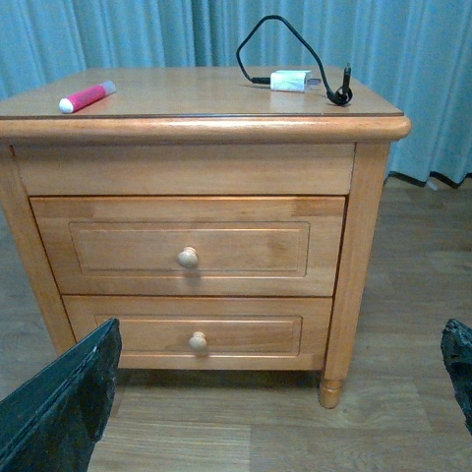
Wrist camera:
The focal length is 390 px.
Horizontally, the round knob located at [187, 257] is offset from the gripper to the left.
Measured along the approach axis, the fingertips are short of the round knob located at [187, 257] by 323 mm.
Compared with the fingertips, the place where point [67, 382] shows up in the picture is lower.
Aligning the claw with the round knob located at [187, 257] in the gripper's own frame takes 74 mm left and 184 mm down.
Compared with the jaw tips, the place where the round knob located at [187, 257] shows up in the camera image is higher.
